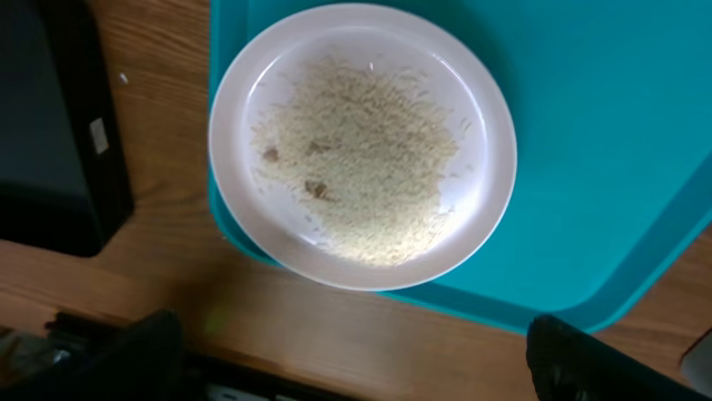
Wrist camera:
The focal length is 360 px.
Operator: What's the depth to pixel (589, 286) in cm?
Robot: 26.0
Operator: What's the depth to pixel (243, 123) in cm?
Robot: 23.2
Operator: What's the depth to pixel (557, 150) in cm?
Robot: 21.5
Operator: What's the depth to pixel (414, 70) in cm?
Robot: 20.0
